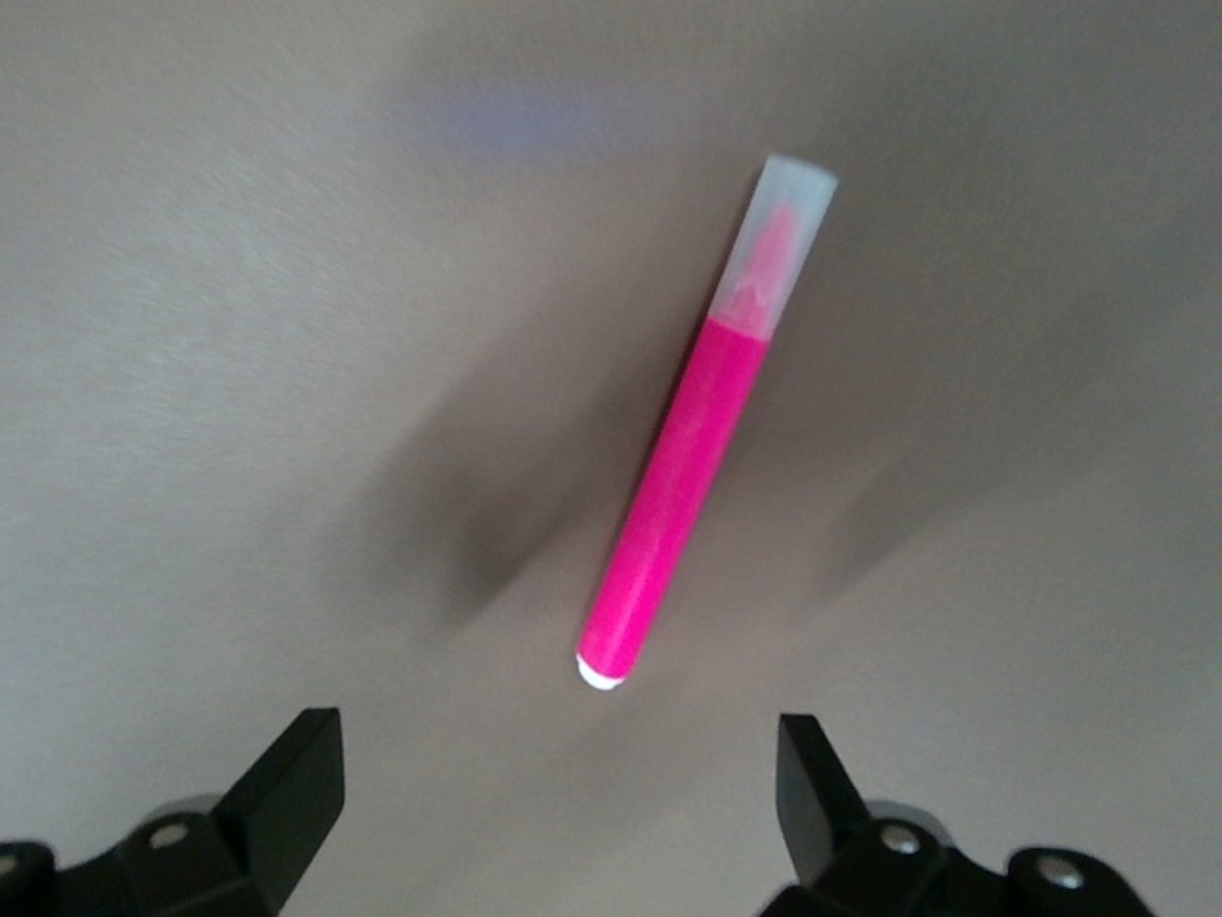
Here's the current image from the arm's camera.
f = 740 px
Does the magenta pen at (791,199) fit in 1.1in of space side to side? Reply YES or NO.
YES
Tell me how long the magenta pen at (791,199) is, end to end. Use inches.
5.3in
